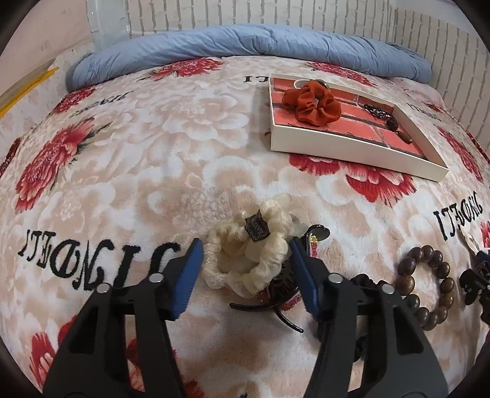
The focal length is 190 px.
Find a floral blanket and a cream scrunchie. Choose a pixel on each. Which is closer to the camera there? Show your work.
Floral blanket: pixel (133, 166), depth: about 19.9 cm
Cream scrunchie: pixel (228, 237), depth: about 12.8 cm
Depths: 12.8 < 19.9
Answer: cream scrunchie
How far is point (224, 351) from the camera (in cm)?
9.2
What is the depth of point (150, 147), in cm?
22.0
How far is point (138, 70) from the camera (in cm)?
57.5
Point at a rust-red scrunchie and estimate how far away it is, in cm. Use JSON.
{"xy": [298, 100], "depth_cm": 24.6}
